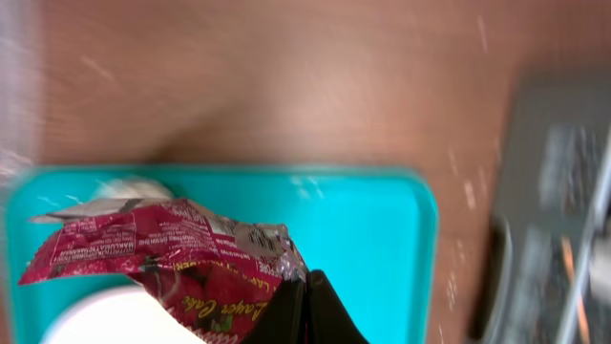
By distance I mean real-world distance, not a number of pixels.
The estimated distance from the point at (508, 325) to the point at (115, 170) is 42.7cm.
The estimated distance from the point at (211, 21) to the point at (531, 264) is 38.4cm.
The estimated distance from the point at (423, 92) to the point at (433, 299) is 23.7cm.
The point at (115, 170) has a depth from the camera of 29.1cm.
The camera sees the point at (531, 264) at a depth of 30.2cm.
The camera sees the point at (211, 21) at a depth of 28.2cm.
